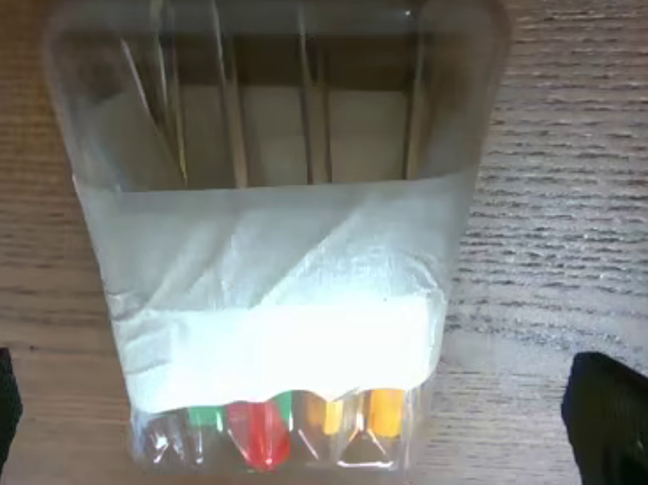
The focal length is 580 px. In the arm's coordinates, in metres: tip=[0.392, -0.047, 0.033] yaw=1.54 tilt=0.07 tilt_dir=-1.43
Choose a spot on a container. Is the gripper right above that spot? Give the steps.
Container: at (272, 92)
Where the gripper would land: (286, 348)
Gap right in the picture ≈ -0.005 m
Gap up in the picture ≈ 0.038 m
Picture right, in the arm's axes = (cos(yaw), sin(yaw)) = (cos(1.54), sin(1.54)) = (0.031, 1.000)
Picture up, in the arm's axes = (-sin(yaw), cos(yaw)) = (-1.000, 0.031)
Move = gap right × picture right + gap up × picture up = -0.005 × (0.031, 1.000) + 0.038 × (-1.000, 0.031) = (-0.038, -0.004) m
New position = tip + move = (0.392, -0.047) + (-0.038, -0.004) = (0.354, -0.051) m
Length of the move = √((-0.038)² + (-0.004)²) = 0.038 m
Lined up (within 0.02 m)? 0.038 ≥ 0.02, so no
